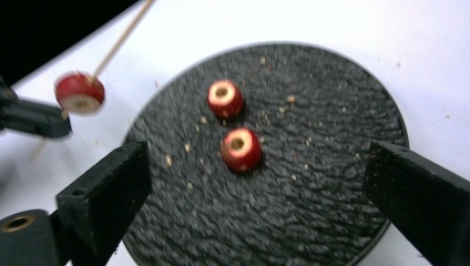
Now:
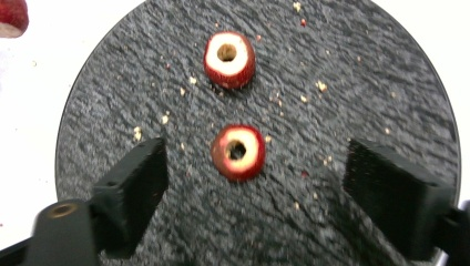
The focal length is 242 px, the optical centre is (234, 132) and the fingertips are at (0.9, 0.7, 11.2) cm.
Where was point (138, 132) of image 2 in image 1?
[169, 159]
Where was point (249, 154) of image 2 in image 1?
[247, 143]
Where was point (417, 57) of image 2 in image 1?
[346, 63]
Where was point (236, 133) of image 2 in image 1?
[235, 133]
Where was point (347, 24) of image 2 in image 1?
[297, 61]
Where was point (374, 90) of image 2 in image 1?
[327, 90]
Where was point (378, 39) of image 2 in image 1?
[318, 62]
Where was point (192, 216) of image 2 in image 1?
[212, 209]
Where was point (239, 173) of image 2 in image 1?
[242, 157]
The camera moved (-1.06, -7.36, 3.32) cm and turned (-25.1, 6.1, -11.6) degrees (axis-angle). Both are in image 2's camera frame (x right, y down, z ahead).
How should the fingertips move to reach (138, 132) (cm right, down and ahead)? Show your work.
Same point in image 1: (169, 159)
Lens distortion: small
With the camera's turn undone = (169, 159) rotated by (25.1, -6.1, 11.6) degrees = (142, 31)
Disparity in y = 31 - 132 = -101 px
Pixels from centre = 31 - 132 = -101 px
Depth = (focal length * move down - pixels from centre * move ahead) / disparity = (242 * (-7.36) - (-101) * 3.32) / (-101) = (-1781.12 - (-335.32)) / (-101) = -1445.8 / (-101) = 14.3 cm
Right of the camera = (x - centre x) * depth / focal length = (138 - 234) * 14.3 / 242 = -5.7 cm
Down from the camera = (y - centre y) * depth / focal length = (132 - 132) * 14.3 / 242 = 0.0 cm
From the fingertips = (right, down, depth) - fingertips = (-5.7, 0.0, 14.3) - (0.9, 0.7, 11.2) = (-6.6, -0.7, 3.1) cm
Between the fingers? no
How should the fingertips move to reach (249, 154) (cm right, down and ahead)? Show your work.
Same point in image 1: (247, 143)
Lens distortion: small
With the camera's turn undone = (247, 143) rotated by (25.1, -6.1, 11.6) degrees = (230, 32)
Disparity in y = 32 - 154 = -122 px
Pixels from centre = 32 - 132 = -100 px
Depth = (focal length * move down - pixels from centre * move ahead) / disparity = (242 * (-7.36) - (-100) * 3.32) / (-122) = (-1781.12 - (-332)) / (-122) = -1449.12 / (-122) = 11.9 cm
Right of the camera = (x - centre x) * depth / focal length = (249 - 234) * 11.9 / 242 = 0.7 cm
Down from the camera = (y - centre y) * depth / focal length = (154 - 132) * 11.9 / 242 = 1.1 cm
From the fingertips = (right, down, depth) - fingertips = (0.7, 1.1, 11.9) - (0.9, 0.7, 11.2) = (-0.2, 0.4, 0.7) cm
Between the fingers? maybe
